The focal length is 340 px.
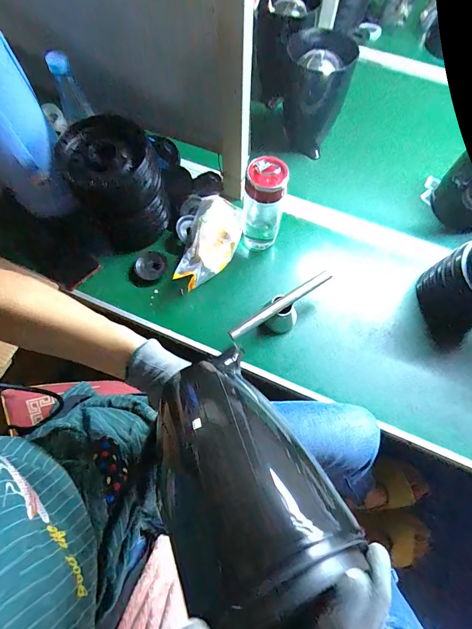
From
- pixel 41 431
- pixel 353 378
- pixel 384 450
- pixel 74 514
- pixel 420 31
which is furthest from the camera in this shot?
pixel 420 31

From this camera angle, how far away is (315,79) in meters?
0.655

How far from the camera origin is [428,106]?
756mm

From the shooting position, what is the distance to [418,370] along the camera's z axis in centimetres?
58.4

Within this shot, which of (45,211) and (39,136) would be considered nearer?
(39,136)

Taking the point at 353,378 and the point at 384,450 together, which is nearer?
the point at 353,378

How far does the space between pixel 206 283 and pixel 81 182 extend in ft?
0.920

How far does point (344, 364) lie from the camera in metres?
0.583

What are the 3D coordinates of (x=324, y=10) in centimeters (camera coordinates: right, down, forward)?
(23.7, -81.5, 90.5)

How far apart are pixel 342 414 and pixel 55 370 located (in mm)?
497

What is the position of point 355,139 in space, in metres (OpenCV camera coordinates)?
(0.269, -0.395, 0.764)

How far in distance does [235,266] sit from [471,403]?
1.550 feet

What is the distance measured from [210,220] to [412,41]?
0.944 m

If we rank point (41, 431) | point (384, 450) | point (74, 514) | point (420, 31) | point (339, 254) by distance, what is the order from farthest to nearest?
point (420, 31) → point (384, 450) → point (339, 254) → point (41, 431) → point (74, 514)

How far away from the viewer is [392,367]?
58.5cm

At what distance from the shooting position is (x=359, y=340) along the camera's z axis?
1.963 feet

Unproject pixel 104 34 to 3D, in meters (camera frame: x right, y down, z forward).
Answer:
(-0.128, -0.273, 0.329)

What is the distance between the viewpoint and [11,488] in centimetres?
26.7

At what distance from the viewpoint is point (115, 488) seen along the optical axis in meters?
0.397

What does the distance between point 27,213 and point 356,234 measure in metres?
0.674

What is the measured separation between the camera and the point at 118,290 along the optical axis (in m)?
0.635

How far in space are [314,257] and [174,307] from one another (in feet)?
0.950
